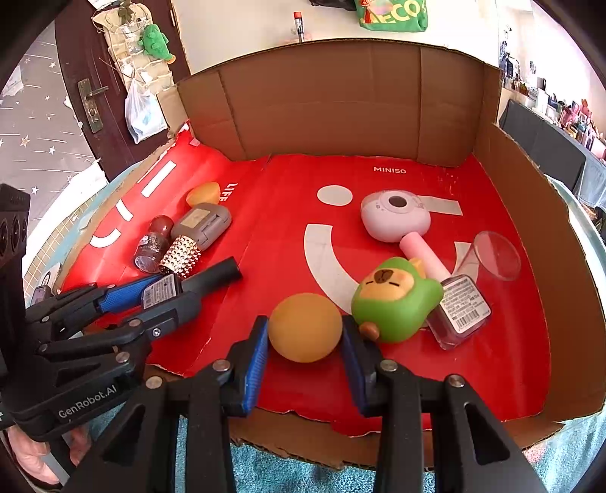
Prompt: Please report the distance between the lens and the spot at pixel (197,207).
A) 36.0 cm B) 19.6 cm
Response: B) 19.6 cm

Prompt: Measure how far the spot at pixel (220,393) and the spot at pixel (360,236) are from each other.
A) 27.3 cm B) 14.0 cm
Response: B) 14.0 cm

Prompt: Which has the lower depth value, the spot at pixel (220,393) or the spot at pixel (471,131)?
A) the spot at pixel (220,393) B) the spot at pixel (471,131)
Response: A) the spot at pixel (220,393)

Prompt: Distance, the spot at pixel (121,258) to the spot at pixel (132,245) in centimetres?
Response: 1.7 cm.

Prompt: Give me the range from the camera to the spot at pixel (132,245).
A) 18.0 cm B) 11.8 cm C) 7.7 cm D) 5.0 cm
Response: A) 18.0 cm

